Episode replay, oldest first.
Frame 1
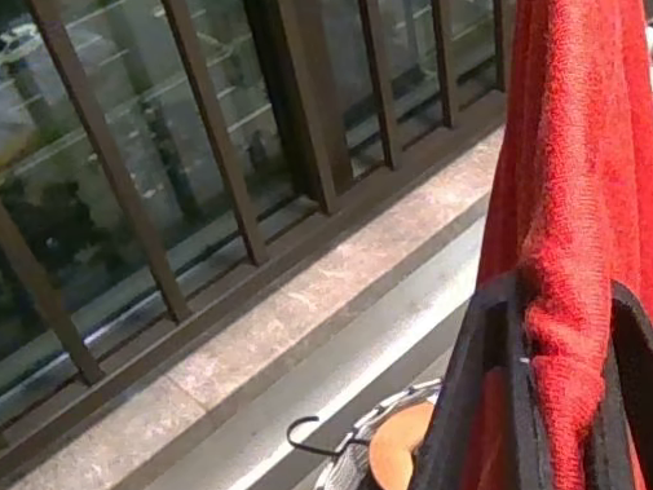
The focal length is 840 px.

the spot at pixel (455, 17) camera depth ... 129.4 cm
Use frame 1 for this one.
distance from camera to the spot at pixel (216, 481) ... 114.7 cm
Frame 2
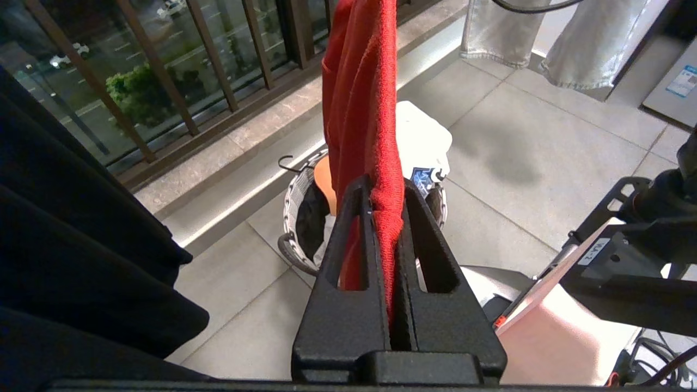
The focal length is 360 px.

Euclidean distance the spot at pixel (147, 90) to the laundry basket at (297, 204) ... 45.8 cm
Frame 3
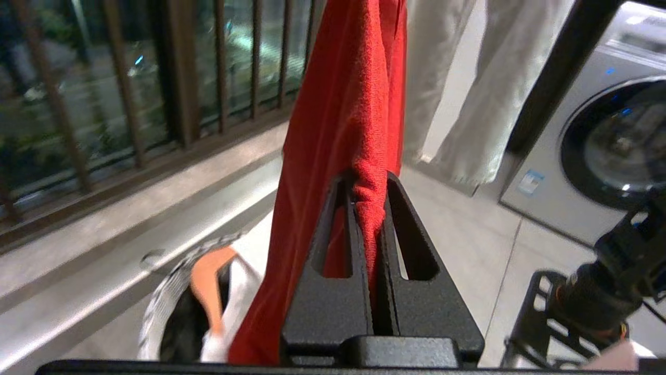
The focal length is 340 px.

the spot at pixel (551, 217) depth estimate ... 142.5 cm
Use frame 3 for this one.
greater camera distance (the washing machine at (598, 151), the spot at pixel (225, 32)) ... The washing machine at (598, 151)
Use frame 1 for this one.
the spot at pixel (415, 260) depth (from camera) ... 121.2 cm
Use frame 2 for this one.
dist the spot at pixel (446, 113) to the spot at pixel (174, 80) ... 100.0 cm
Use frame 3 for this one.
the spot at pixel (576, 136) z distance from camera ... 121.9 cm
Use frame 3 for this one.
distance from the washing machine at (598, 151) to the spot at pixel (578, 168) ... 10.9 cm
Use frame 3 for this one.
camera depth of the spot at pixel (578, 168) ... 125.6 cm
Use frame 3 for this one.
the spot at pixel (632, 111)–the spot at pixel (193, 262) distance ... 149.3 cm
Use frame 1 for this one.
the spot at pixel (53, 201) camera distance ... 100.4 cm
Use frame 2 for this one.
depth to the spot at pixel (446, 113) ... 143.3 cm
